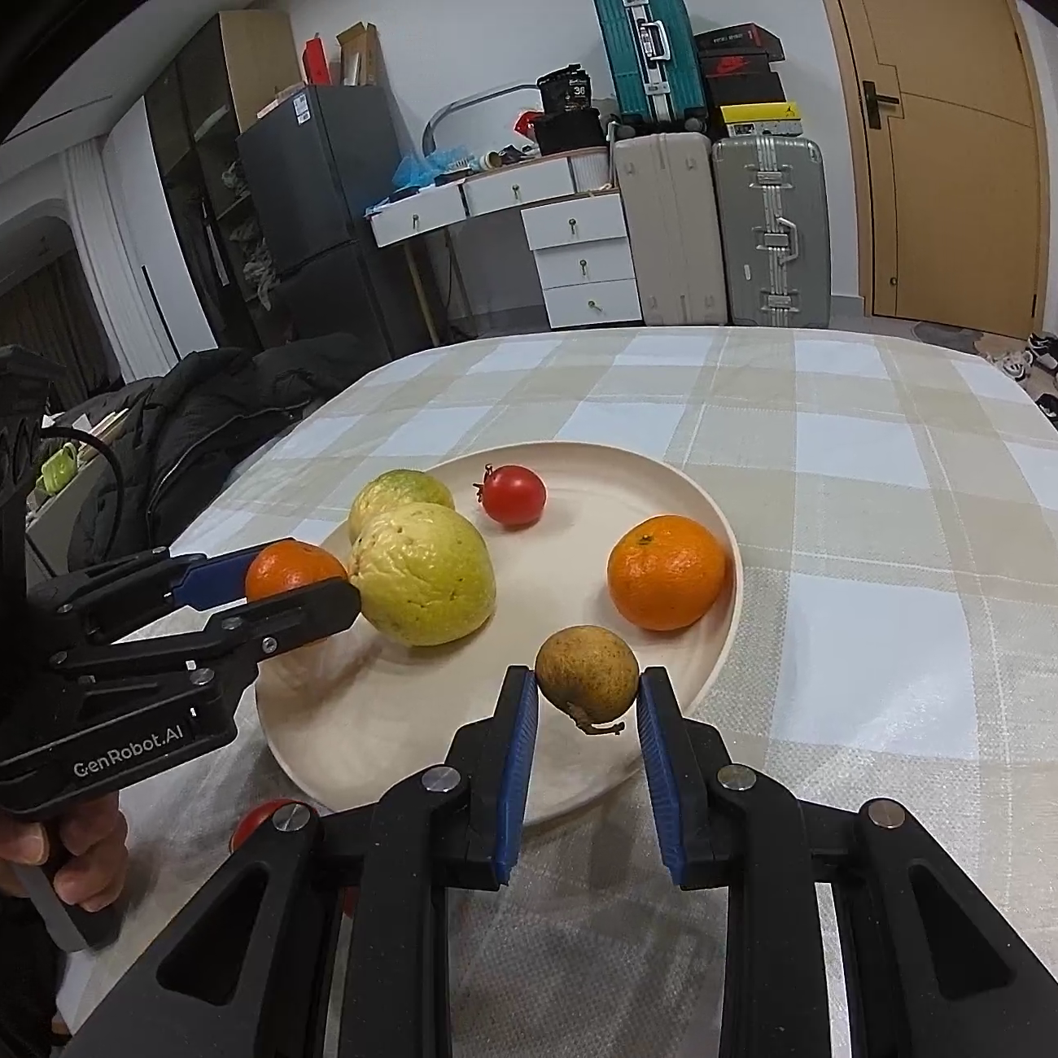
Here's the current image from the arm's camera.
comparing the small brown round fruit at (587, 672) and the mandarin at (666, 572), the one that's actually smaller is the small brown round fruit.
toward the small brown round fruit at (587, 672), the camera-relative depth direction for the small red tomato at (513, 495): closer
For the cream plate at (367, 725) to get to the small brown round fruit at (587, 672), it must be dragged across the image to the right.
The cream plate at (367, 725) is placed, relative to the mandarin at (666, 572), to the left in this shot.
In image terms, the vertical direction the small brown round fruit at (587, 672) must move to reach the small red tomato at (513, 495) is up.
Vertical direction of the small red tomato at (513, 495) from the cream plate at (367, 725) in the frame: up
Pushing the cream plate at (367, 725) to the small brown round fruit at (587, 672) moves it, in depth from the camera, closer
